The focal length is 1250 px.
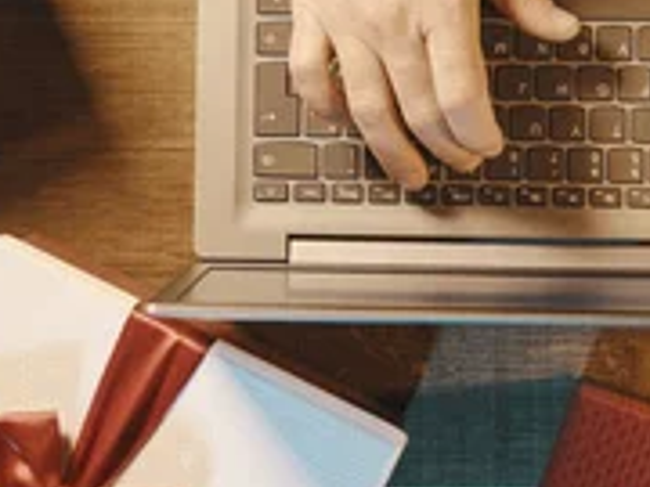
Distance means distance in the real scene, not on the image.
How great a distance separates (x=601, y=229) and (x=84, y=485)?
0.35 m

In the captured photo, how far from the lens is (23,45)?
87 cm

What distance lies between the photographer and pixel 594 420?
785 mm

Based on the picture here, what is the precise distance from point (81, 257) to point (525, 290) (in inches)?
11.8

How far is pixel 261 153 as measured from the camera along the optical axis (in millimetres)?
765

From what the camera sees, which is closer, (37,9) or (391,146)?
(391,146)

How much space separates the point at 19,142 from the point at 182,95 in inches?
4.4

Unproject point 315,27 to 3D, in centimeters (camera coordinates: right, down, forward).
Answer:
(0, -13, 72)

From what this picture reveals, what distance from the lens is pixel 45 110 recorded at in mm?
864

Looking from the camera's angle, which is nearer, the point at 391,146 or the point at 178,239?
the point at 391,146

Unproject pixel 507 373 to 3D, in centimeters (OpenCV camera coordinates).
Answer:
(12, 9, 84)

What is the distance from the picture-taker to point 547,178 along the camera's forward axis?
74cm

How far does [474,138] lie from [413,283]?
97mm

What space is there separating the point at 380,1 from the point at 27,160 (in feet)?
0.95

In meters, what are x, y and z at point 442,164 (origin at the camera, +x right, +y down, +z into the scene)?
(0.07, -0.05, 0.75)

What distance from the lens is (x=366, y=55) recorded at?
720mm

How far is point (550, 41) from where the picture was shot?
0.73 metres

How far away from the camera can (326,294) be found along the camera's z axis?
72 cm

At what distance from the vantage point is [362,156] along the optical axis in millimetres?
754

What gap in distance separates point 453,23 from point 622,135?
4.9 inches
